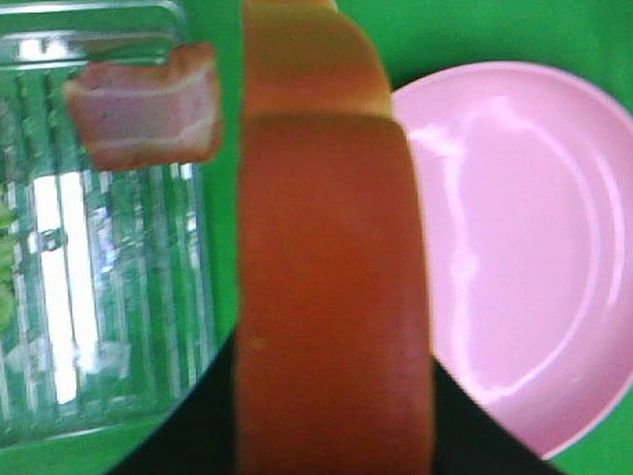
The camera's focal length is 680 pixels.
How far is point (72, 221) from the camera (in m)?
0.32
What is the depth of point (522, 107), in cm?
35.1
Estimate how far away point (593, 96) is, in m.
0.34
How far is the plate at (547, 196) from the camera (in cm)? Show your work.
Physical span ≈ 19.5 cm
Opposite edges: (519, 63), (580, 436)
Span in the image = √((580 − 519)² + (436 − 63)²) = 378 px
Distance from the camera = focal length × physical span / span in the image = 680 × 19.5 / 378 = 35.1 cm
